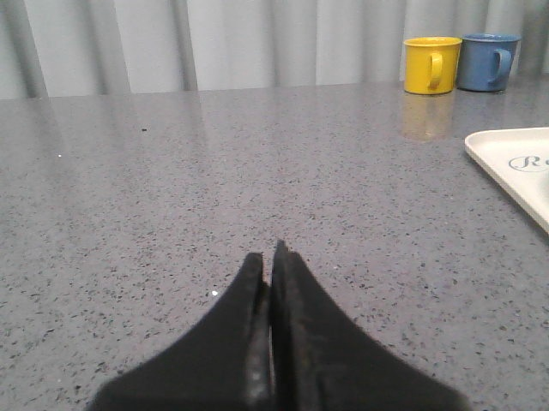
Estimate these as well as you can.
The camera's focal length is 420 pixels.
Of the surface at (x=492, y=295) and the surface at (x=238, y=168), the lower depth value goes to the surface at (x=492, y=295).
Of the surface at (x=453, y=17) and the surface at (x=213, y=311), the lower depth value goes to the surface at (x=213, y=311).
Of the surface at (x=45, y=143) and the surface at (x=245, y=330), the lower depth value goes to the surface at (x=245, y=330).
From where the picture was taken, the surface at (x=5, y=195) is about 373 mm away.
